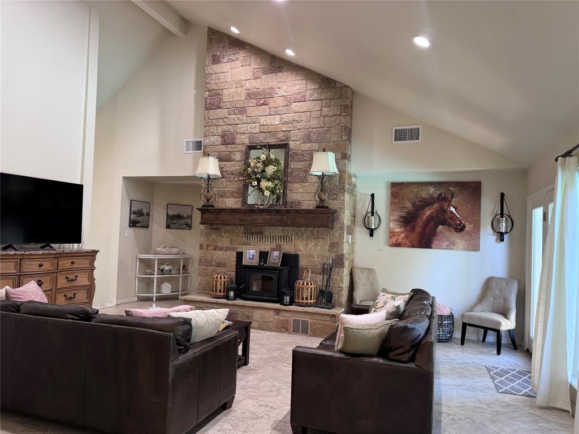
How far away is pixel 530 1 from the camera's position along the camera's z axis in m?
2.13

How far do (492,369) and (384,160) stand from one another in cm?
304

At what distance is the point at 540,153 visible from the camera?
4539mm

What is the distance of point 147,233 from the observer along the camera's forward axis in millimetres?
7984

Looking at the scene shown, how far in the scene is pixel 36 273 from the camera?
4.51 m

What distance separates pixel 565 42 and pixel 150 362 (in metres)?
3.10

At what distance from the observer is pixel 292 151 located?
6.03 meters

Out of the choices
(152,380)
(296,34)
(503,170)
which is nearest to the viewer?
(152,380)

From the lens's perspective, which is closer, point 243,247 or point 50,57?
point 50,57

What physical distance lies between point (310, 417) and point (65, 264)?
12.1 feet

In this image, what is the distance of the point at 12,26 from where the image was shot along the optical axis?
463 cm

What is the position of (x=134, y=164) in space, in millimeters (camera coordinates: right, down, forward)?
(-2751, -927, 7113)

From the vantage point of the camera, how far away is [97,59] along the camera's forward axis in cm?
597

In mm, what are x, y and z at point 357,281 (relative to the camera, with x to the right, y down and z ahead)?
(1003, 961, 5957)

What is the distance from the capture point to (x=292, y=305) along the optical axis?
571 cm

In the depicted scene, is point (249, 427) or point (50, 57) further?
point (50, 57)

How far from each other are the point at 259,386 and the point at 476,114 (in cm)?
353

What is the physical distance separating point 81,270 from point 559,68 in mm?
5303

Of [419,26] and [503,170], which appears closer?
[419,26]

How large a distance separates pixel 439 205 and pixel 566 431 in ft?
11.2

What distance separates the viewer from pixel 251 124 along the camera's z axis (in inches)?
247

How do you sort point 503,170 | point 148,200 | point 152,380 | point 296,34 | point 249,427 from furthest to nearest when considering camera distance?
point 148,200 > point 503,170 > point 296,34 > point 249,427 > point 152,380

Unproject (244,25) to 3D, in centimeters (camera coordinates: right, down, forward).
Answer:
(-59, -251, 524)
